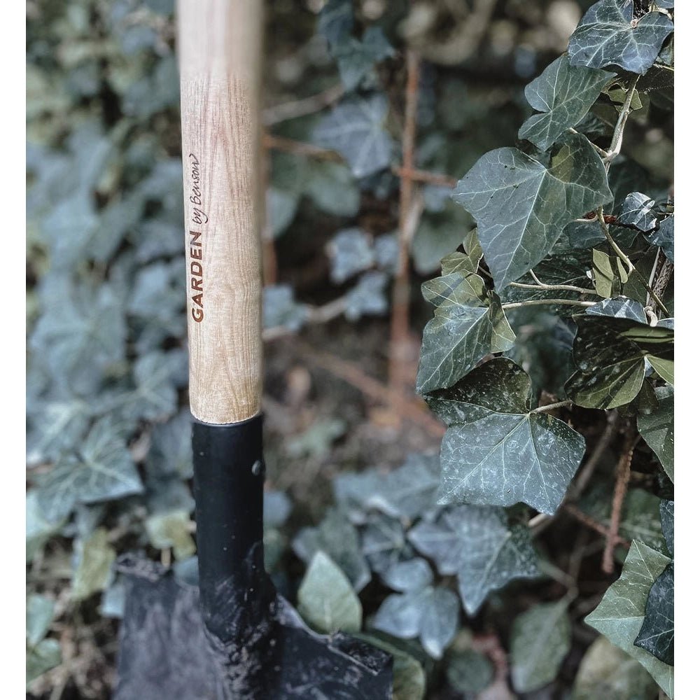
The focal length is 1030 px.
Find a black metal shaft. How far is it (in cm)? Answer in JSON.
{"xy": [229, 524], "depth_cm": 52.8}
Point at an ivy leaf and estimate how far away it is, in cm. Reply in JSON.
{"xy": [503, 442], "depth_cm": 49.5}
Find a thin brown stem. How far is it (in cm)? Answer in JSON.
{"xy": [406, 236], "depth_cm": 76.1}
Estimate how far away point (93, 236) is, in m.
0.849
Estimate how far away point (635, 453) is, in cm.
52.3
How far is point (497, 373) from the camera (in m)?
0.497
